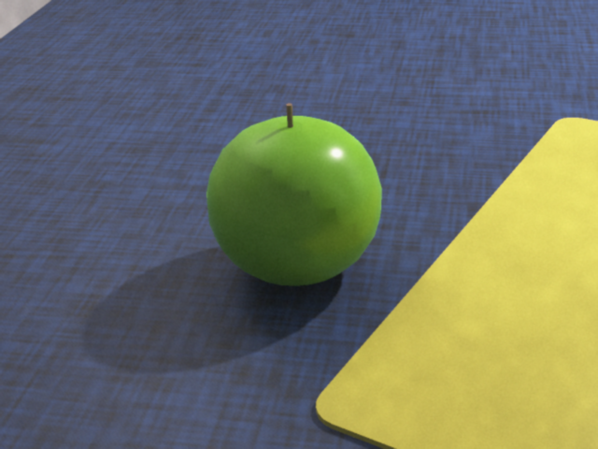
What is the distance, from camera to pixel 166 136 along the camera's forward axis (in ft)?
1.860

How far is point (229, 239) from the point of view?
0.397m

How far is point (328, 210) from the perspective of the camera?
383mm

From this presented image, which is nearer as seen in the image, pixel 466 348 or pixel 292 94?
pixel 466 348

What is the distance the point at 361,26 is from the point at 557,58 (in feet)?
0.506

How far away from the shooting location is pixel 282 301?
16.29 inches

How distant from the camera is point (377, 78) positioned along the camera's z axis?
2.072 ft

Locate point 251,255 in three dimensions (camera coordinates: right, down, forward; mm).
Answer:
(-20, 13, 394)

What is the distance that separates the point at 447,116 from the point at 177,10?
29.9 centimetres

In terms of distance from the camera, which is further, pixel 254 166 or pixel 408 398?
pixel 254 166

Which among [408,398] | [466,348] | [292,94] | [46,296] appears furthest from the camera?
[292,94]

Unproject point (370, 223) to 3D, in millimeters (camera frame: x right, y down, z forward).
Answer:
(30, -1, 401)

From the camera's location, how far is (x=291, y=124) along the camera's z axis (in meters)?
0.399

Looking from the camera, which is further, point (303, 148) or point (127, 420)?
point (303, 148)

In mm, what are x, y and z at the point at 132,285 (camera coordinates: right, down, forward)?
(-76, 28, 430)

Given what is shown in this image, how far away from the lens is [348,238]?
0.392 meters

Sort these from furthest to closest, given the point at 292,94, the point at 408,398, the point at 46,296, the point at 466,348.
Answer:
the point at 292,94 → the point at 46,296 → the point at 466,348 → the point at 408,398

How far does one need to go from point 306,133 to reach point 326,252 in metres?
0.051

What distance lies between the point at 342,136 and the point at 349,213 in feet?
0.118

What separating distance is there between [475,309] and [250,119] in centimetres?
23.4

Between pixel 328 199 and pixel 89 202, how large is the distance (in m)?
0.170

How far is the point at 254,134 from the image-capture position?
40.0 centimetres

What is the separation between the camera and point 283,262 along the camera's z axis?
0.391 m
